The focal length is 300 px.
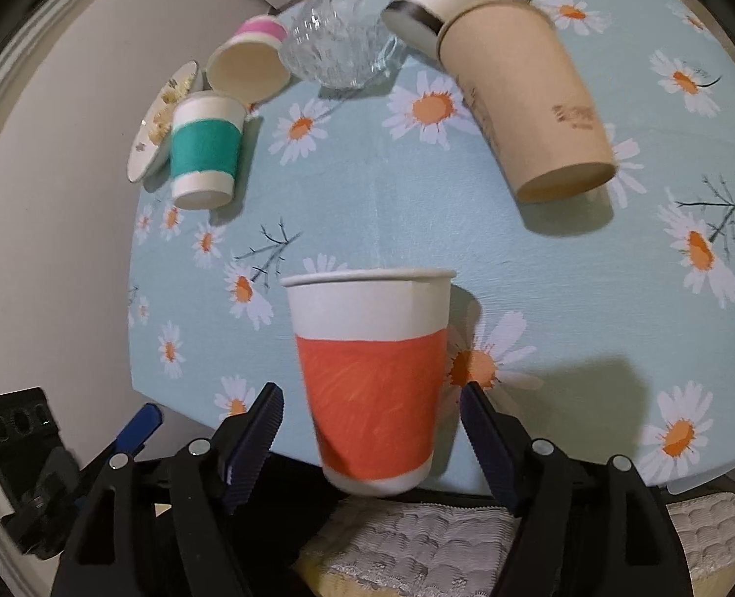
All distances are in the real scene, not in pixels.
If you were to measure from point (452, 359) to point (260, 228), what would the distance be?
0.550 feet

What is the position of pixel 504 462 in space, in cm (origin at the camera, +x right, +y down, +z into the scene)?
(3.9, 4.6, 7.0)

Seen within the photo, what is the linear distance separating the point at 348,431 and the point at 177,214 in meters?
0.32

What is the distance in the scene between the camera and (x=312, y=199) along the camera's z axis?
0.642 ft

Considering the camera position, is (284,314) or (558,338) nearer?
(558,338)

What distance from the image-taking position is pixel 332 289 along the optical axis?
0.314ft

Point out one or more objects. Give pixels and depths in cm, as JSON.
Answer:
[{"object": "daisy tablecloth", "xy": [373, 216], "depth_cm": 17.3}, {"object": "orange-and-white paper cup", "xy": [370, 379], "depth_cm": 9.8}]

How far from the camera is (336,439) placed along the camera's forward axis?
106 mm

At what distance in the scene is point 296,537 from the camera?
0.32 m

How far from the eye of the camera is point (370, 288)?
3.68 inches

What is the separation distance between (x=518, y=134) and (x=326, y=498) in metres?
0.51

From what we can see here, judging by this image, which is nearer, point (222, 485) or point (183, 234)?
point (222, 485)

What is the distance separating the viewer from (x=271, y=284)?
20.8 centimetres

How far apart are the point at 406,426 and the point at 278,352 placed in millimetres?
124

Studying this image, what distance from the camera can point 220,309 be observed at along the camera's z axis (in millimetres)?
236

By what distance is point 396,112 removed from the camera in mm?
170

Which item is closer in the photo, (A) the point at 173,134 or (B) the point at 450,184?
(B) the point at 450,184

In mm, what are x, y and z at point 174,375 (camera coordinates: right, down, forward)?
(-213, 83, 276)
